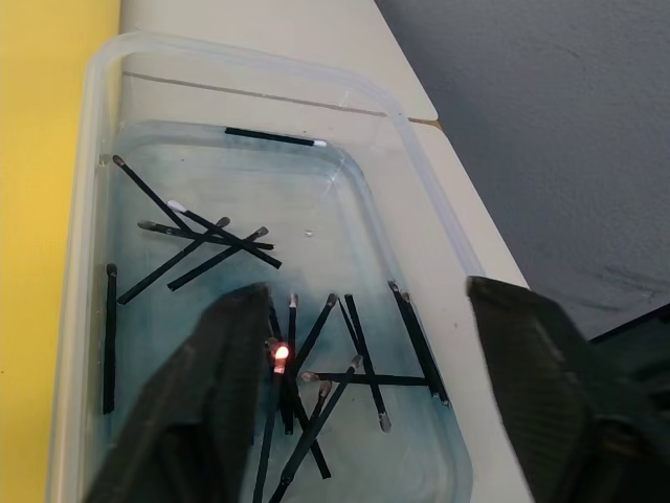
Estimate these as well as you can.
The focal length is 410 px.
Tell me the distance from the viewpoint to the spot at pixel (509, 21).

14.2 inches.

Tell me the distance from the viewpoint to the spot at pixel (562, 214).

15.1 inches.

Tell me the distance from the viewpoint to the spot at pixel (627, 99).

12.5 inches.

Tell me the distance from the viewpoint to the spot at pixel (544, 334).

2.8 inches.

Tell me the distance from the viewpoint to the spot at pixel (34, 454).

4.4 inches.

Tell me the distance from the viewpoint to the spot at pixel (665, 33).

11.6 inches.

